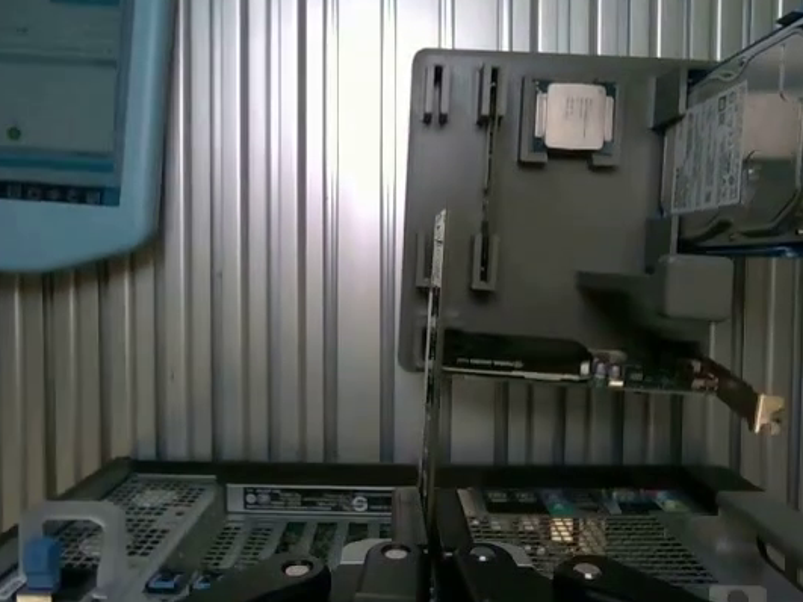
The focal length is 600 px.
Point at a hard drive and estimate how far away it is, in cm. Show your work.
Location: (747, 150)
Endpoints: (744, 253), (752, 46)
Span in pixels = sqrt((752 - 744)**2 + (253 - 46)**2) = 207 px
Real span ~ 10.2 cm
Depth = focal length * real span / span in pixels = 600 * 10.2 / 207 = 29.6 cm
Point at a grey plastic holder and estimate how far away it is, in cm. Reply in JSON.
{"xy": [105, 516], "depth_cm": 28.4}
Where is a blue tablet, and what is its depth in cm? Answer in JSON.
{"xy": [35, 24], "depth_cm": 38.1}
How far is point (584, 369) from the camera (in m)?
0.329
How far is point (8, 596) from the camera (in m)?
0.264
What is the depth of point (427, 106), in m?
0.375
